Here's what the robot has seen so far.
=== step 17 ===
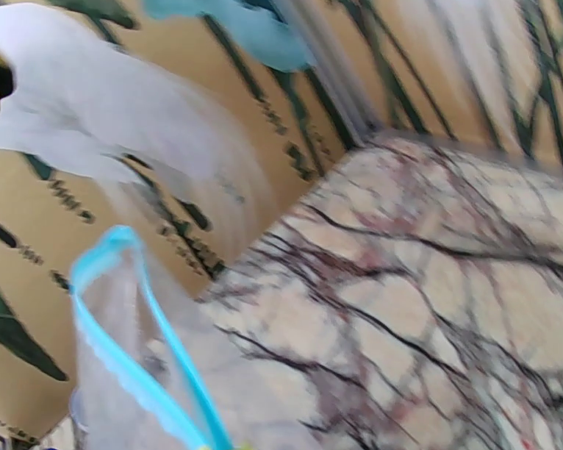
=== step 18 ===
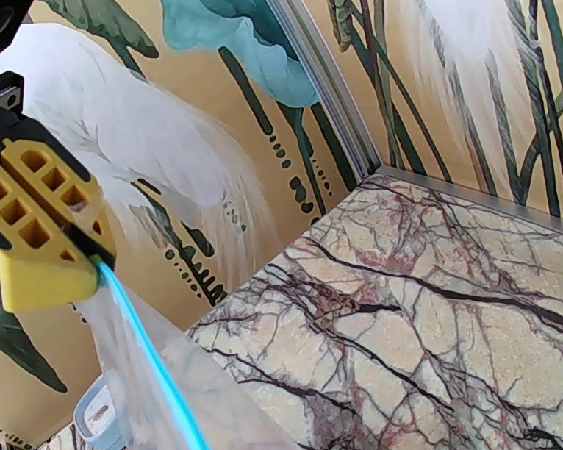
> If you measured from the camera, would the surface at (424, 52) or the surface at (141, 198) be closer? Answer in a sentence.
Between the surface at (424, 52) and the surface at (141, 198), the one that comes first in depth is the surface at (424, 52).
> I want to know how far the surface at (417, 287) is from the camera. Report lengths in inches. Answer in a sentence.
From the viewpoint of this photo, the surface at (417, 287) is 20.2in away.
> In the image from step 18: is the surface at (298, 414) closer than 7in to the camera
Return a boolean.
false
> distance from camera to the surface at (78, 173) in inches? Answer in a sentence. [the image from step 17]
The photo places the surface at (78, 173) at a depth of 22.6in.
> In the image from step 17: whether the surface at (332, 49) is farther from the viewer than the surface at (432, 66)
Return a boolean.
true
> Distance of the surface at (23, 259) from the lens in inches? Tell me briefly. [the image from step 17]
The surface at (23, 259) is at a depth of 22.2in.
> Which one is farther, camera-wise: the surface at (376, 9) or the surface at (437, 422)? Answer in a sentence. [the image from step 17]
Of the surface at (376, 9) and the surface at (437, 422), the more remote from the camera is the surface at (376, 9).
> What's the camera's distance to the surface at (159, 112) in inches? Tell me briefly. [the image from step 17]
The surface at (159, 112) lies at roughly 23.9in from the camera.
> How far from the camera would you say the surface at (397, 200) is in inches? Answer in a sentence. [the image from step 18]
The distance between the lens and the surface at (397, 200) is 25.7in.
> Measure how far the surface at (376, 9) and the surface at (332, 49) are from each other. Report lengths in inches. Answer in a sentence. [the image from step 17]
The surface at (376, 9) and the surface at (332, 49) sit about 5.4in from each other.
